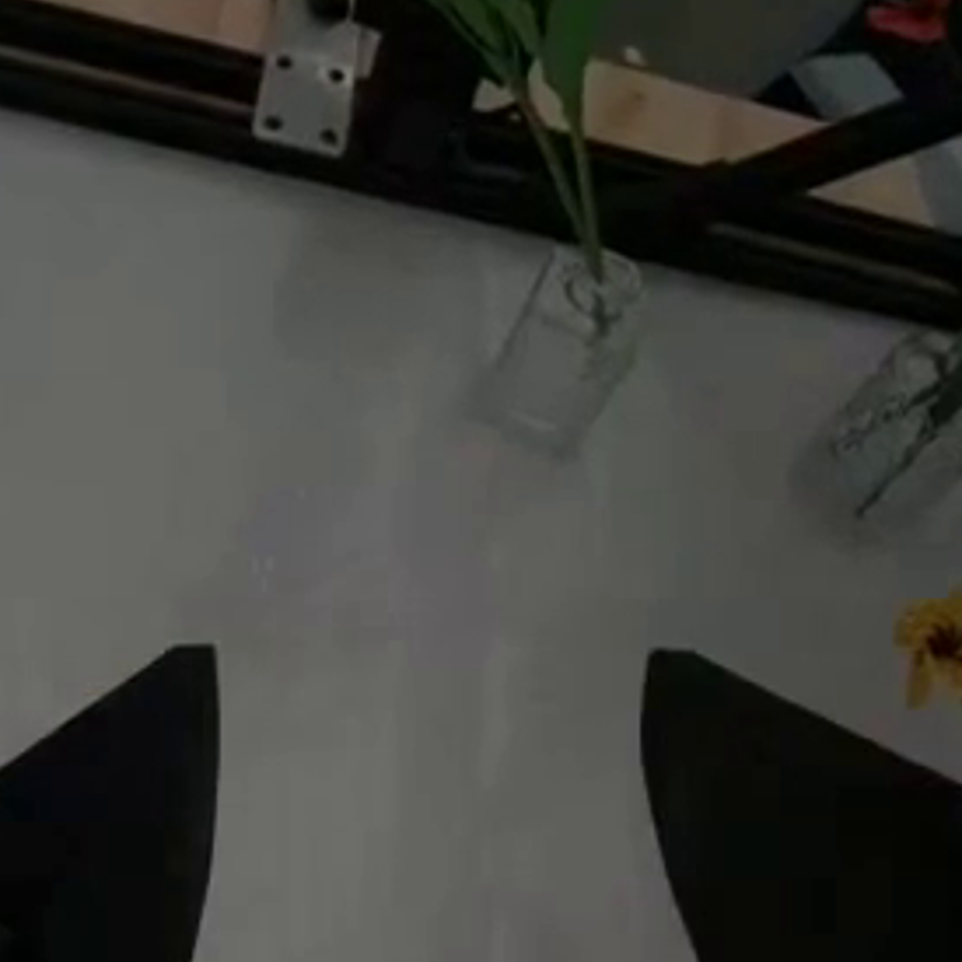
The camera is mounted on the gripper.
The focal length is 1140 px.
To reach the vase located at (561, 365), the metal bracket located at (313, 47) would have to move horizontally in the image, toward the right.
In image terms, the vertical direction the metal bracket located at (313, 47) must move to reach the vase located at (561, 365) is down.
